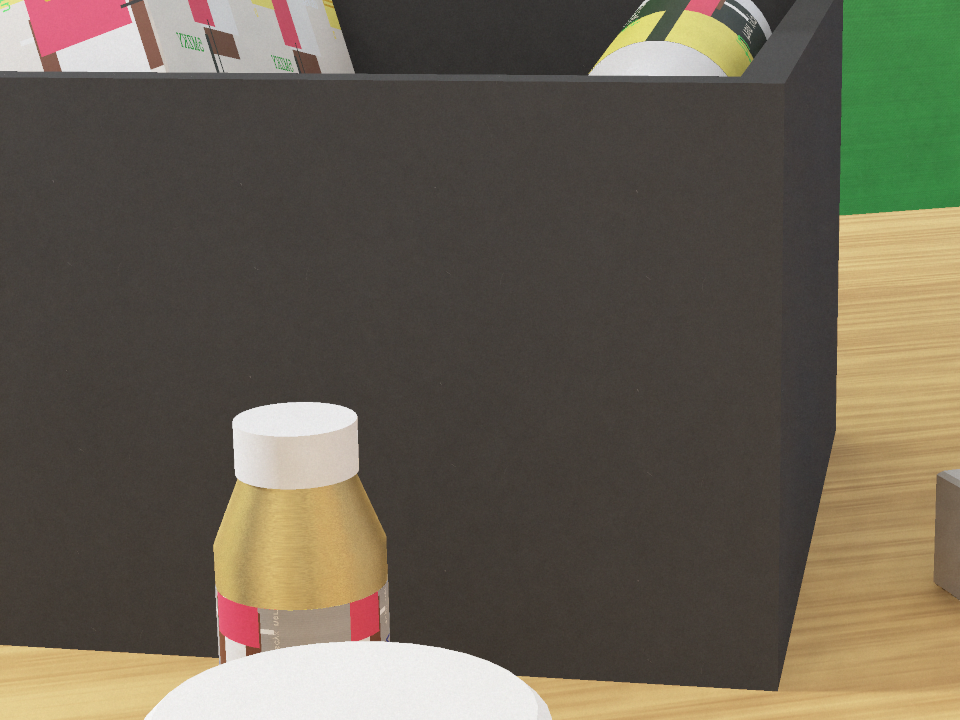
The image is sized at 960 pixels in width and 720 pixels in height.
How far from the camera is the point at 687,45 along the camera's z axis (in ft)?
2.410

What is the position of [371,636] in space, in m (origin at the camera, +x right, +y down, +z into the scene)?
(-0.026, 0.067, 0.570)

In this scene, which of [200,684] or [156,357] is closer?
[200,684]

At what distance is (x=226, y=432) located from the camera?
673 millimetres

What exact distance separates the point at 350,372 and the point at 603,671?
0.363 feet

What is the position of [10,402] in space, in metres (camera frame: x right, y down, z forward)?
(-0.136, 0.012, 0.685)

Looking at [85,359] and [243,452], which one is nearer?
[243,452]

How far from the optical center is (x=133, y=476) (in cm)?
68.3

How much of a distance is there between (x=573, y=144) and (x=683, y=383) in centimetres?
7.2

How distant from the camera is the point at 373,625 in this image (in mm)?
570

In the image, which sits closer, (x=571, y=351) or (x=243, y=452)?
(x=243, y=452)

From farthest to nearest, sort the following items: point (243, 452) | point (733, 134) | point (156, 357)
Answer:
point (156, 357)
point (733, 134)
point (243, 452)

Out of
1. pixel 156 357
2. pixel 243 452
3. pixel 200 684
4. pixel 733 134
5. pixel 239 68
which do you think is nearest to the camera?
pixel 200 684

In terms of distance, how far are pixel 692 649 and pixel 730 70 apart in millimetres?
191

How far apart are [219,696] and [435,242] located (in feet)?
1.012

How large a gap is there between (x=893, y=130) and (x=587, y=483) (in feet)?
11.534

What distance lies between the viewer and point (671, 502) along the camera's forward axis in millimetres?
651

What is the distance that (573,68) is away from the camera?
2.878 feet

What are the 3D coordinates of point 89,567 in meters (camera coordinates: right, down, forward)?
(-0.115, 0.061, 0.693)

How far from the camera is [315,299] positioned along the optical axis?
25.89 inches

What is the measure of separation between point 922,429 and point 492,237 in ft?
1.035

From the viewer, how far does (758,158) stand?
24.49 inches

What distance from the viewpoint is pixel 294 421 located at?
1.859ft
